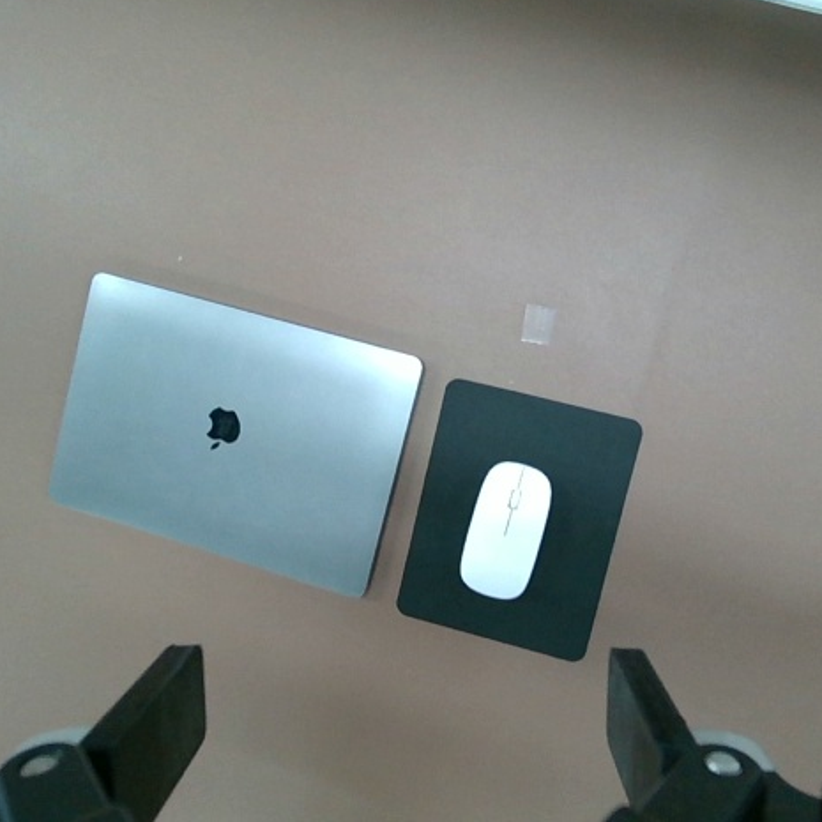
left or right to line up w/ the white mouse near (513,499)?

Right.

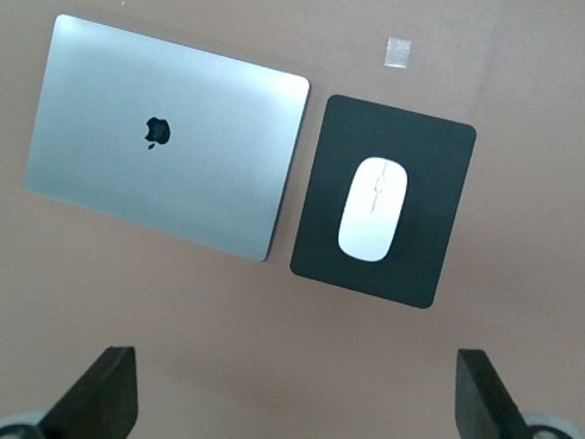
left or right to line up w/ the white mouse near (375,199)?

Right.

